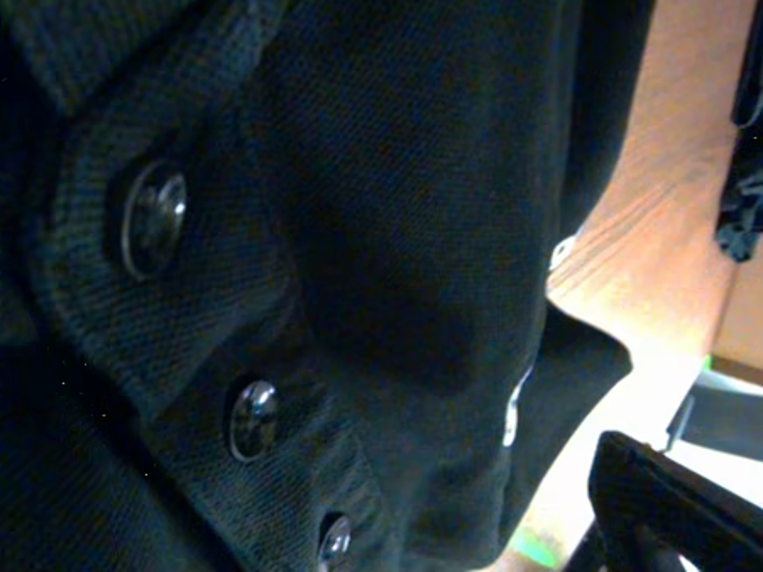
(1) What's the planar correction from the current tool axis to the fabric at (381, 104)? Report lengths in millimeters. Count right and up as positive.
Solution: [8, 59]
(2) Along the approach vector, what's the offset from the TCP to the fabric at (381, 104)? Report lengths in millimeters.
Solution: 9
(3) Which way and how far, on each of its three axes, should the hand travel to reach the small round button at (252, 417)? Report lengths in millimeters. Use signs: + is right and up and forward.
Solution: [-10, 20, -11]
